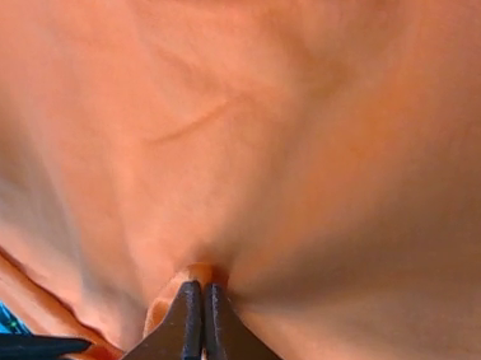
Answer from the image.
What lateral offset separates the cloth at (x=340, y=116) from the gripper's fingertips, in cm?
2.7 to the right
